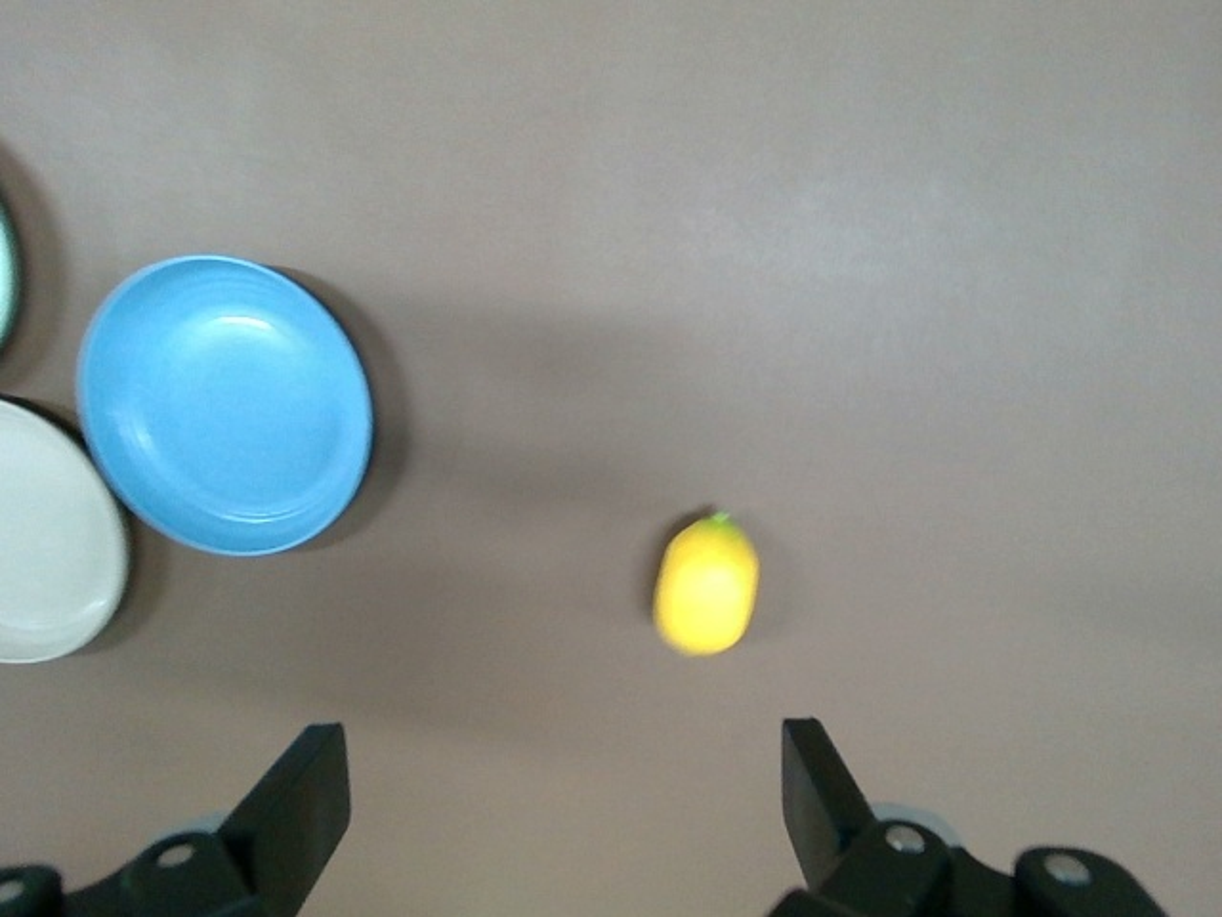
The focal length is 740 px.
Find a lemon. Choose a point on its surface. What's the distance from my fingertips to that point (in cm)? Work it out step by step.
Where the fingertips would meet: pixel (567, 730), depth ≈ 16.4 cm
Lemon: pixel (707, 587), depth ≈ 43.2 cm
Forward = object depth - fingertip depth = 43.2 - 16.4 = 26.8 cm
Right of the fingertips ≈ 6.4 cm
Down from the fingertips ≈ 1.4 cm
Total distance = √(forward² + right² + down²) = √(26.8² + 6.4² + 1.4²) = 27.6 cm
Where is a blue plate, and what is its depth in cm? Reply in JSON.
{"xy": [224, 407], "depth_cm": 50.0}
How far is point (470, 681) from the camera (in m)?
0.534
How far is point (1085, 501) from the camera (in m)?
0.459
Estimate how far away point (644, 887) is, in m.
0.558
